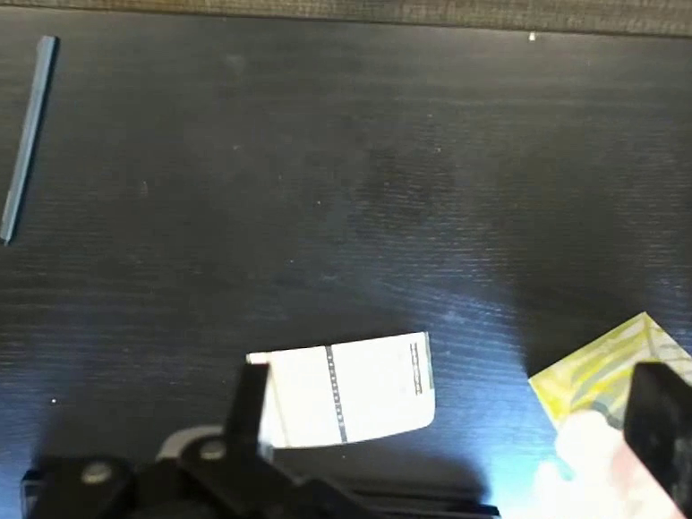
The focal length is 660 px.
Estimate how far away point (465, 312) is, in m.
0.540
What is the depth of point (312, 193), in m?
0.490
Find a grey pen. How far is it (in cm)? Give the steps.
Position in the image: (46, 47)
Opposite edges: (6, 244), (49, 36)
Apparent span = √((49 - 6)² + (244 - 36)²) = 212 px
Physical span ≈ 15.4 cm
Distance from the camera = focal length × physical span / apparent span = 660 × 15.4 / 212 = 47.9 cm
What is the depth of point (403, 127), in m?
0.469
